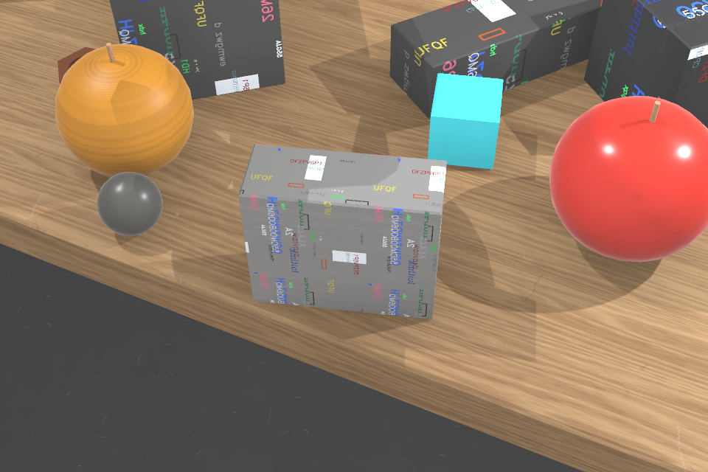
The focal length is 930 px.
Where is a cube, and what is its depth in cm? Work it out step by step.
Location: (465, 120)
Endpoints: (460, 165), (469, 76)
Span in the image = √((469 − 460)² + (165 − 76)²) = 89 px
True span ≈ 4.6 cm
Depth = focal length × true span ÷ span in the image = 930 × 4.6 ÷ 89 = 48.1 cm
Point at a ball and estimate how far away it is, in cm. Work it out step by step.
Location: (129, 203)
Endpoints: (96, 203), (161, 203)
Span in the image = 161 − 96 = 65 px
True span ≈ 3.0 cm
Depth = focal length × true span ÷ span in the image = 930 × 3.0 ÷ 65 = 42.9 cm
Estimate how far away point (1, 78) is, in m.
0.547
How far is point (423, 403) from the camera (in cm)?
42.5
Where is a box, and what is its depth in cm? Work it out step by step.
Location: (343, 229)
Endpoints: (242, 222), (438, 239)
Span in the image = √((438 − 242)² + (239 − 222)²) = 197 px
True span ≈ 8.3 cm
Depth = focal length × true span ÷ span in the image = 930 × 8.3 ÷ 197 = 39.2 cm
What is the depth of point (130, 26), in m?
0.487
